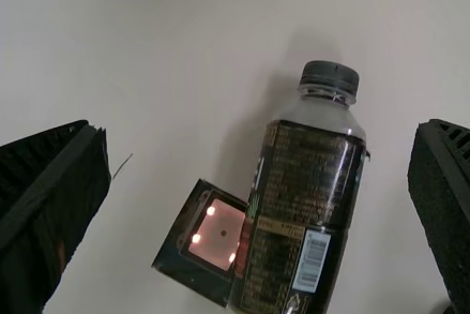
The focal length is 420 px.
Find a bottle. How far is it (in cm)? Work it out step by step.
Pixel: (299, 214)
Opposite edges: (253, 183), (353, 207)
Span in pixels = √((353 − 253)² + (207 − 183)²) = 103 px
Real span ≈ 6.2 cm
Distance = focal length × real span ÷ span in pixels = 420 × 6.2 ÷ 103 = 25.3 cm
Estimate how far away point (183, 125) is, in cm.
31.8
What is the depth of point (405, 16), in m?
0.340
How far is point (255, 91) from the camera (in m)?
0.324
